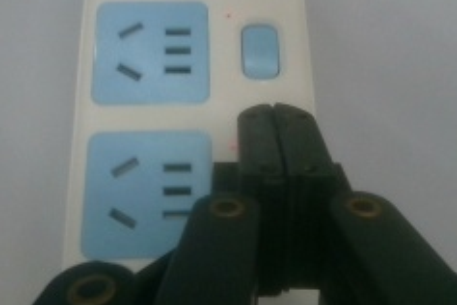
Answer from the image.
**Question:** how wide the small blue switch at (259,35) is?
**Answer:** 0.011 m

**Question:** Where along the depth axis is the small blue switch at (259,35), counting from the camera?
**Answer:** 0.132 m

